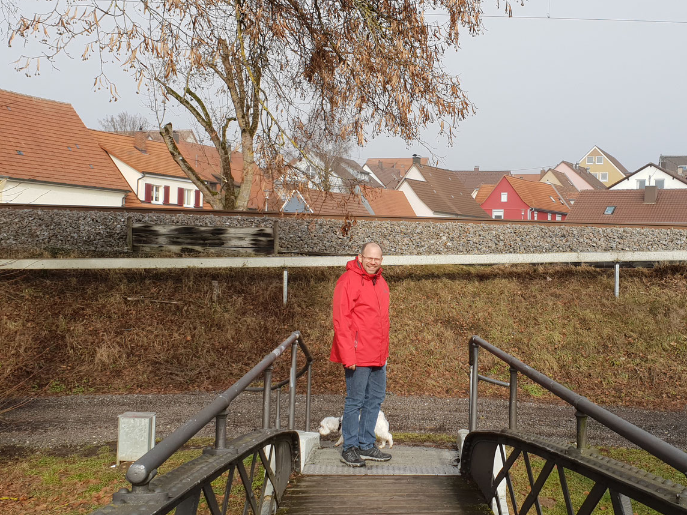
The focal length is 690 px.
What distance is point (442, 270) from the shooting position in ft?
46.1

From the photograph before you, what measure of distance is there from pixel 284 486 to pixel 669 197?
37.8m

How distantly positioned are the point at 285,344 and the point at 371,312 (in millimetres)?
881

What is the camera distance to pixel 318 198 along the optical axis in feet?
26.2

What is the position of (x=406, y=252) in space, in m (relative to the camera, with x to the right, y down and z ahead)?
(1.32, -0.10, 14.07)

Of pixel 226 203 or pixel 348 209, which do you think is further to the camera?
pixel 226 203

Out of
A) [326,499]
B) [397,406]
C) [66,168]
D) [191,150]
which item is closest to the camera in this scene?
[326,499]

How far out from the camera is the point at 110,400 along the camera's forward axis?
1008 cm

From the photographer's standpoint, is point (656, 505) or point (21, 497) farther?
point (21, 497)

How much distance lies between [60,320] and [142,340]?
5.16ft

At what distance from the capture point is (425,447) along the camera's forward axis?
7.50 metres

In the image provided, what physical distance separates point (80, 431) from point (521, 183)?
50.6 meters

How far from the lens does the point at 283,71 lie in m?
8.23

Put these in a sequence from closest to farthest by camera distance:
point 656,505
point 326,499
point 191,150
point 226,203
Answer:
point 656,505 < point 326,499 < point 226,203 < point 191,150

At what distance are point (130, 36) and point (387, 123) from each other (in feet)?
9.68

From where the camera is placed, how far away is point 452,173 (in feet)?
178

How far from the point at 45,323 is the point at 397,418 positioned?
6660mm

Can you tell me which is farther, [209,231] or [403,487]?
[209,231]

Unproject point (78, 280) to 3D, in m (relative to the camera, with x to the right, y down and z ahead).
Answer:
(-4.90, 0.43, 13.39)

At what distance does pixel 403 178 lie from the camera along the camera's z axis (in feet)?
168

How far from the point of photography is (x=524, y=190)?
180 ft

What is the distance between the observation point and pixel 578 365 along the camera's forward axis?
36.3 feet

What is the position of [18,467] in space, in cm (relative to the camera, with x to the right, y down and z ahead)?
(-311, 203, 691)
